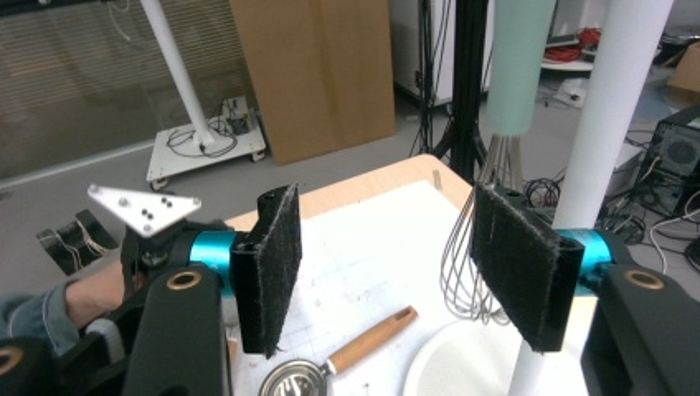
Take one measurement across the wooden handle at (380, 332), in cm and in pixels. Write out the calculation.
Real span ~ 11.9 cm
Edge pixels: (330, 367), (413, 310)
Span in pixels = sqrt((413 - 330)**2 + (367 - 310)**2) = 101 px
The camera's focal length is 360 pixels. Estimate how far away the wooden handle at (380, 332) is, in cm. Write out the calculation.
Depth = focal length * real span / span in pixels = 360 * 11.9 / 101 = 42.4 cm
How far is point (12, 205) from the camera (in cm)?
208.2
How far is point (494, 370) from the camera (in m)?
0.367
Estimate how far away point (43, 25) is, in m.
1.959
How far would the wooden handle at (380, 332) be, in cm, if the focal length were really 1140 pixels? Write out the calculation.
Depth = focal length * real span / span in pixels = 1140 * 11.9 / 101 = 134.3 cm
